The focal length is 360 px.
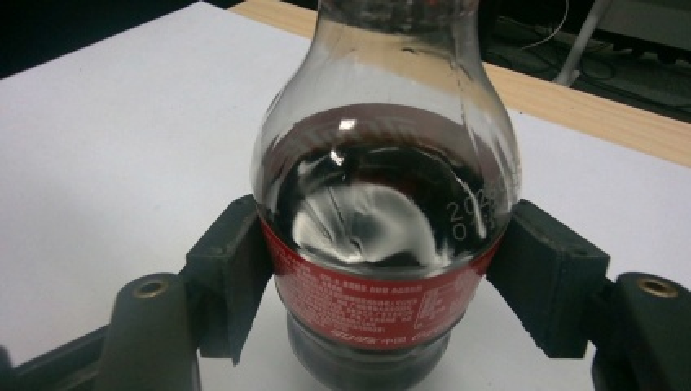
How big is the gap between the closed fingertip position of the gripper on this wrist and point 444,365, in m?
0.084

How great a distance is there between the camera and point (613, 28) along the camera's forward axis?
1028 millimetres

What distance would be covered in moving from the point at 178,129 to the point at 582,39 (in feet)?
3.945

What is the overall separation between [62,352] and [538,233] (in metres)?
0.102

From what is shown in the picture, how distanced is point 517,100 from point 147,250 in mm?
281

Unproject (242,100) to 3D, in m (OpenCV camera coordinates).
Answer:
(-0.082, -0.076, 0.283)

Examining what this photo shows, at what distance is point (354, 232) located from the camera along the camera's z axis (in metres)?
0.074

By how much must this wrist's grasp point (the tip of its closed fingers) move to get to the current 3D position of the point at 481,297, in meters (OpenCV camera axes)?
(0.057, 0.043, 0.059)

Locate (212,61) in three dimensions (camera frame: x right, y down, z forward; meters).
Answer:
(-0.122, -0.123, 0.325)

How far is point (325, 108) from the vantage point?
0.076m

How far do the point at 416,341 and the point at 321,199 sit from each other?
0.147 feet

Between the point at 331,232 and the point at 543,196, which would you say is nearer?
the point at 331,232

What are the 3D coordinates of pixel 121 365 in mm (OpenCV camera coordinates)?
(-34, 26, 54)

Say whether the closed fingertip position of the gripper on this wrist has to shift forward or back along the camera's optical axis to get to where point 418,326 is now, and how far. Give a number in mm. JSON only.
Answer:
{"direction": "back", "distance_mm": 28}

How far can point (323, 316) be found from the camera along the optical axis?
0.086 metres

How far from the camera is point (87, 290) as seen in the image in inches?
6.97

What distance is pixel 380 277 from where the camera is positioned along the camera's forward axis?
0.074 metres

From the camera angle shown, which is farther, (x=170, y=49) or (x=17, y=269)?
(x=170, y=49)

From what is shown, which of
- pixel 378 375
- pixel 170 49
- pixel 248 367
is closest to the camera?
pixel 378 375

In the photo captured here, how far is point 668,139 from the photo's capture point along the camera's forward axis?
0.251 metres

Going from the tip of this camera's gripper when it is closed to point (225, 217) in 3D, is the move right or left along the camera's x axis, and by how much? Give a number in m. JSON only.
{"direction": "left", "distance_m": 0.039}

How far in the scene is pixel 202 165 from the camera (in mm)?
235

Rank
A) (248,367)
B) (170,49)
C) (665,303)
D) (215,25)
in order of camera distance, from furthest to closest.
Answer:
(215,25) > (170,49) > (248,367) > (665,303)

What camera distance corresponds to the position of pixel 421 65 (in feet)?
0.227

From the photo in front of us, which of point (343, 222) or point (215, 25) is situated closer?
point (343, 222)

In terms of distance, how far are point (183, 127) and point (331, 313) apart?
0.741ft
